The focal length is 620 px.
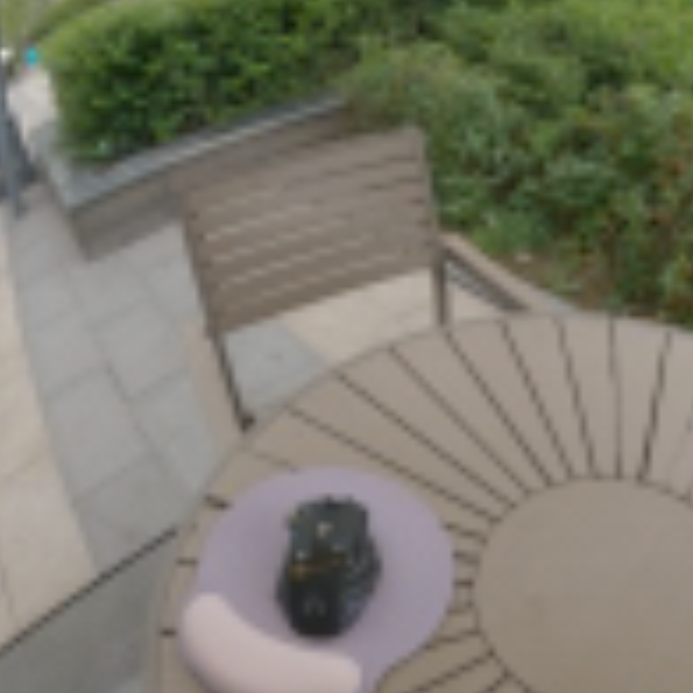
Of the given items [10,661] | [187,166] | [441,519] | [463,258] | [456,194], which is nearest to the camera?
[441,519]

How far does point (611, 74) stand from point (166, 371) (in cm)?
223.8

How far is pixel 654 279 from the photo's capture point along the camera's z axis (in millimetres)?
1978

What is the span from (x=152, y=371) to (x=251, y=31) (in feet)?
6.966

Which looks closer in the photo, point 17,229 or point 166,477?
point 166,477

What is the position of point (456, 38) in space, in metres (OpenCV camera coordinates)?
(0.475, -1.729, 3.097)

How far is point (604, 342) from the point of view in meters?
0.717

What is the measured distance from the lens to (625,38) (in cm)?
258.1

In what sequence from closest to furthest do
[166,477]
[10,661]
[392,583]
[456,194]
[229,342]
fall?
1. [392,583]
2. [10,661]
3. [166,477]
4. [229,342]
5. [456,194]

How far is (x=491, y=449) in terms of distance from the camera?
601mm

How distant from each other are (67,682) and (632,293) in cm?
213.7

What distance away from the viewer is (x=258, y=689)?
0.407 m

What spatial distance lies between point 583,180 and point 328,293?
1.473m

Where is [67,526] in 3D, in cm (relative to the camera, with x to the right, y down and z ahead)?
(-83.9, 45.5, 161.0)

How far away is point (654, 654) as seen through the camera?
395 millimetres

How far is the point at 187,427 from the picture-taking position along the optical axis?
1.842 m

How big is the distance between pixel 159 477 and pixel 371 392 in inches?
46.94

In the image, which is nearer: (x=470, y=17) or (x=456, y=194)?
(x=456, y=194)

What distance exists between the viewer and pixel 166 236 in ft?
9.774

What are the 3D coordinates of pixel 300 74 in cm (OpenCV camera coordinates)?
(-36.6, -163.2, 345.0)

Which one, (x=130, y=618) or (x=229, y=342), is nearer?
(x=130, y=618)

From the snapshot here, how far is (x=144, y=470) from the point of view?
1.728 meters

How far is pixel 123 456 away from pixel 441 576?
151.7 centimetres
